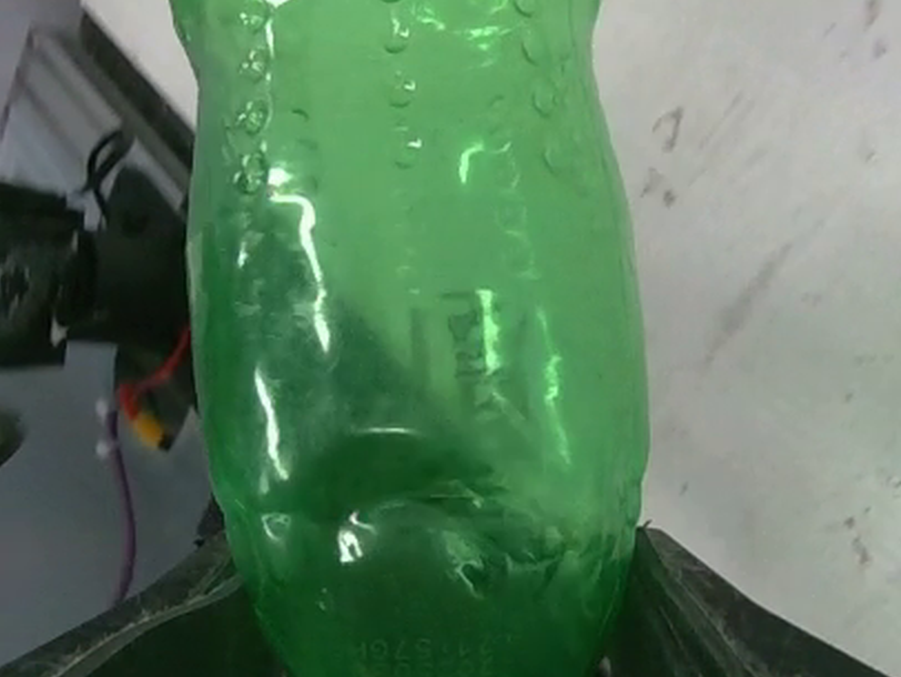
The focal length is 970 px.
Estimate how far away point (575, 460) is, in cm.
11.4
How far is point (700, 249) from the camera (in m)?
0.334
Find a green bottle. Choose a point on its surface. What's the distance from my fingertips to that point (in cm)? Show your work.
Where the fingertips would meet: at (448, 536), depth ≈ 14.9 cm
Green bottle: at (418, 331), depth ≈ 10.9 cm
Ahead = object depth − fingertip depth = 10.9 − 14.9 = -4.0 cm
Right of the fingertips ≈ -0.3 cm
Down from the fingertips ≈ -2.8 cm
Straight-line distance = √(ahead² + right² + down²) = √((-4.0)² + (-0.3)² + (-2.8)²) = 4.9 cm
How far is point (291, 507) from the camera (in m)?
0.110
